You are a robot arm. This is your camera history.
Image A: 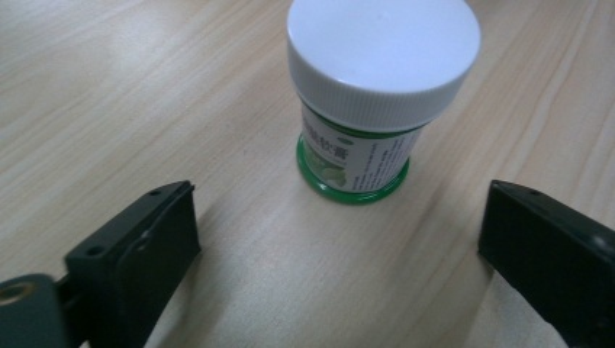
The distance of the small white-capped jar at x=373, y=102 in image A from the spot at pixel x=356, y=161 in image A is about 2.4 centimetres.
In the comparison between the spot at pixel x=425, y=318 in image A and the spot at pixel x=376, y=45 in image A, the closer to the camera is the spot at pixel x=376, y=45 in image A.
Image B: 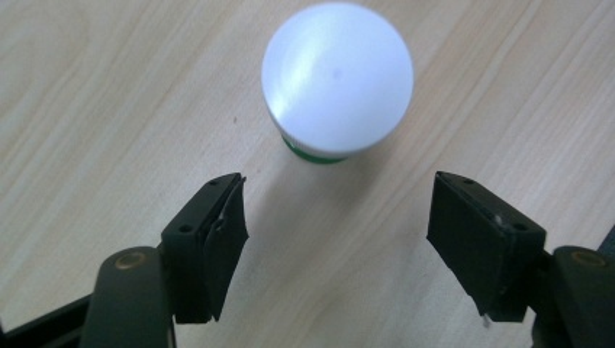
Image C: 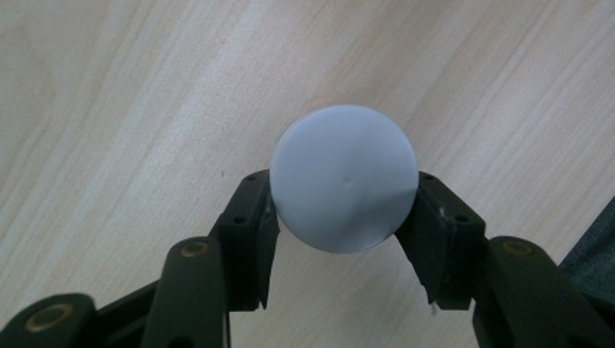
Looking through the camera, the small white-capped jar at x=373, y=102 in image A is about 6.1 centimetres away.
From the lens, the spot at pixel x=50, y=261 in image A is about 9.8 centimetres away.
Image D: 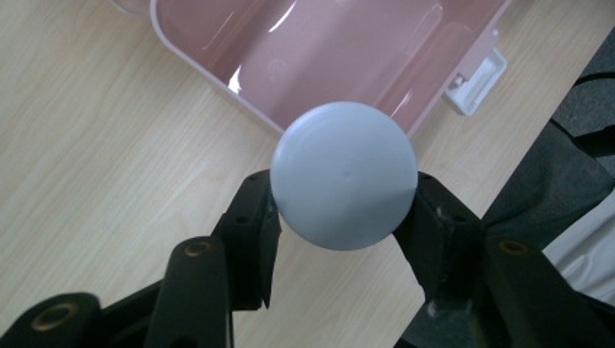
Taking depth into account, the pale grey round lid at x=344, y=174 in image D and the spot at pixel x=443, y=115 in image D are 27.3 centimetres apart.
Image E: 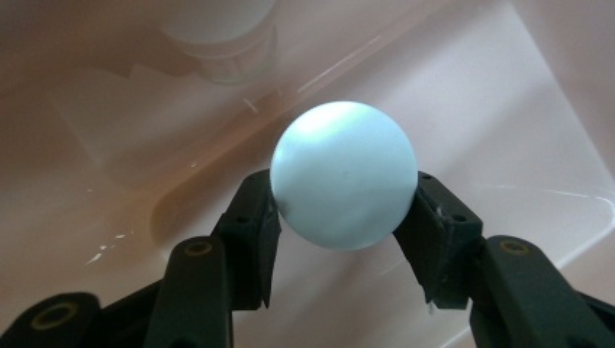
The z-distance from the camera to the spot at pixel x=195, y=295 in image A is 9.3 centimetres.
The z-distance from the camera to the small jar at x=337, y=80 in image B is 8.6 centimetres.
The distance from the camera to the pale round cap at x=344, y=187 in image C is 8.4 centimetres.
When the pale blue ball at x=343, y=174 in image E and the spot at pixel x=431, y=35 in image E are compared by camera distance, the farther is the spot at pixel x=431, y=35 in image E.
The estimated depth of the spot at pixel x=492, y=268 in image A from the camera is 9.6 centimetres.
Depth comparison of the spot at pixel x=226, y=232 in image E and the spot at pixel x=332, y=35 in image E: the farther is the spot at pixel x=332, y=35 in image E.
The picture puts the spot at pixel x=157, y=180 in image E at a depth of 14.5 centimetres.
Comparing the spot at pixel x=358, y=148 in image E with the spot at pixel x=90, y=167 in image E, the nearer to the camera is the spot at pixel x=358, y=148 in image E.
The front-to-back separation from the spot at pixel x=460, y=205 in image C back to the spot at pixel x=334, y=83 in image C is 5.4 centimetres.
